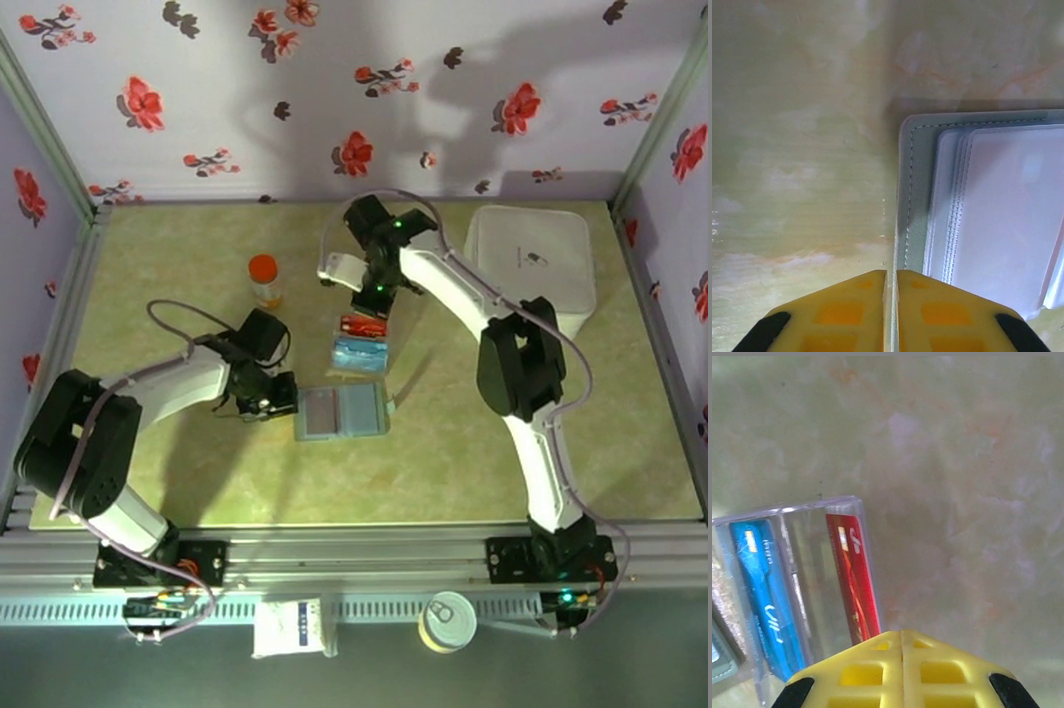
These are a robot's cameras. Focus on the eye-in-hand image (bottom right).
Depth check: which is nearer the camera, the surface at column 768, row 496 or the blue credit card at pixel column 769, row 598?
The blue credit card at pixel column 769, row 598
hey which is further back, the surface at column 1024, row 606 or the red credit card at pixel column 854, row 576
The surface at column 1024, row 606
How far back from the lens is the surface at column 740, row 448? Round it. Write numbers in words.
Sixteen centimetres
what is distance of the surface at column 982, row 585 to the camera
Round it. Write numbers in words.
Eighteen centimetres
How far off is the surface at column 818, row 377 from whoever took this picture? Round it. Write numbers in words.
Sixteen centimetres
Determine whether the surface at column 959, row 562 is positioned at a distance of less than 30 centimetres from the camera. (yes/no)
Yes
